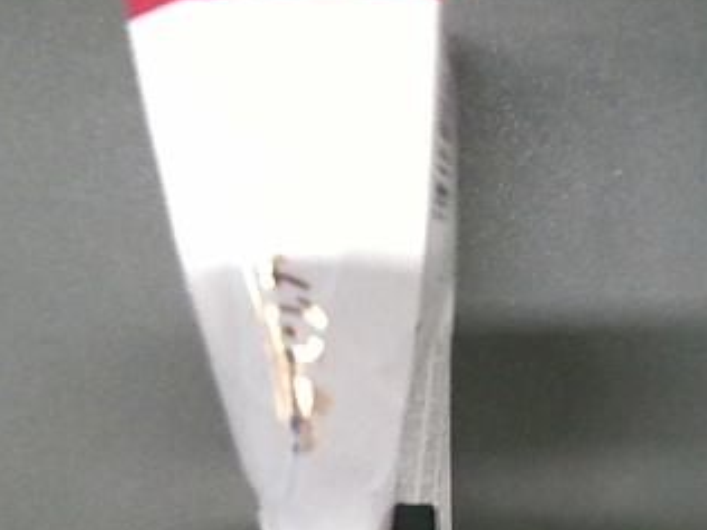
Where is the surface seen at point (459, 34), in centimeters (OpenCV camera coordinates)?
(2.5, -5.4, 20.4)

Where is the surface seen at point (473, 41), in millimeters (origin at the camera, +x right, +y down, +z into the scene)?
(28, -53, 203)

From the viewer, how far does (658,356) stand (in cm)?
19.7

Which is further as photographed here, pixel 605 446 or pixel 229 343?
pixel 605 446

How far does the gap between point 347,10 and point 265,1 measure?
0.011 metres

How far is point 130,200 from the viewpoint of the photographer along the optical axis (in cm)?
21.5

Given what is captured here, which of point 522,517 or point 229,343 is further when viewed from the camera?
point 522,517

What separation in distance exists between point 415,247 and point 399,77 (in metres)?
0.022

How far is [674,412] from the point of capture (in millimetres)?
197

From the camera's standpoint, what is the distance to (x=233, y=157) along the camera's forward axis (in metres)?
0.112

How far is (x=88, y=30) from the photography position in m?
0.216

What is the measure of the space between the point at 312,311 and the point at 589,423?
11.0cm

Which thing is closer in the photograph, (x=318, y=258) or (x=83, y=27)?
(x=318, y=258)

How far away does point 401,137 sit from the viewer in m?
0.114

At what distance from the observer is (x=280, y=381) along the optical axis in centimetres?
11.4

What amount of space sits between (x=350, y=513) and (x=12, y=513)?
0.444 feet

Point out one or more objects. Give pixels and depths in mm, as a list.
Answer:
- red cookie box [298,280]: 113 mm

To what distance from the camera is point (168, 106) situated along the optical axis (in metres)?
0.114
